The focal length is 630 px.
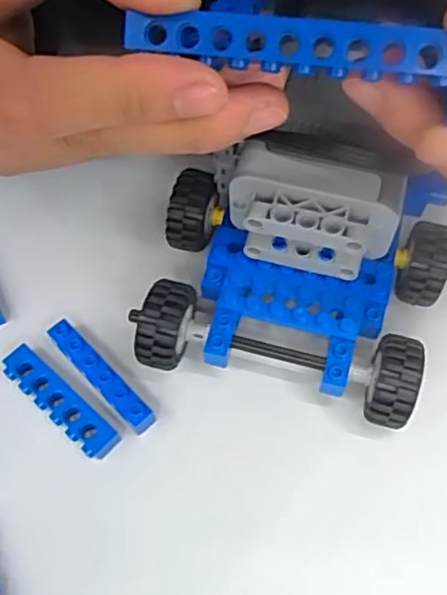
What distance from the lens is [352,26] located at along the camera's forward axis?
141 millimetres

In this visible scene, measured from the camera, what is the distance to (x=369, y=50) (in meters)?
0.142

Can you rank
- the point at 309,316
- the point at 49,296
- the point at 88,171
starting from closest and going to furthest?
the point at 309,316, the point at 49,296, the point at 88,171

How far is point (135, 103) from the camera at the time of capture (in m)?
0.142

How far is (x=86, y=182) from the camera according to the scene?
0.851ft

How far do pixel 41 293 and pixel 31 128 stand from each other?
107 millimetres

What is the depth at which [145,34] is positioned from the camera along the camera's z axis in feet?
0.501

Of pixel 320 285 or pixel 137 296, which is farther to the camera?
pixel 137 296

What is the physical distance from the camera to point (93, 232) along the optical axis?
9.83 inches

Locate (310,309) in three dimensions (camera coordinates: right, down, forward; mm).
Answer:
(29, 4, 208)

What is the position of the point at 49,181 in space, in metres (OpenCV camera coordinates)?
(-0.071, -0.047, 0.259)

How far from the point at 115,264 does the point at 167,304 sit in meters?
0.051

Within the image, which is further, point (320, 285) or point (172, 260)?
point (172, 260)

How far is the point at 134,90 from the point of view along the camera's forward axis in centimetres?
14.0

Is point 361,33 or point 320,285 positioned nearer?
point 361,33

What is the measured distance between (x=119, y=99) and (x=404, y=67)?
64 millimetres

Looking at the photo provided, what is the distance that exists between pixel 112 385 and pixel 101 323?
1.06 inches

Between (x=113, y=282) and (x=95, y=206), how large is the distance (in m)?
0.036

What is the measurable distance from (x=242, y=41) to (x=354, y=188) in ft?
0.212

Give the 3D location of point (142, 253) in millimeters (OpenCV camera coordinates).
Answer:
(-31, -17, 245)

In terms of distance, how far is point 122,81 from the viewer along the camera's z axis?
0.139 meters

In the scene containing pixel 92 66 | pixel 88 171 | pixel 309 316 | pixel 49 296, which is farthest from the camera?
pixel 88 171

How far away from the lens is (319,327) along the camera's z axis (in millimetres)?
206
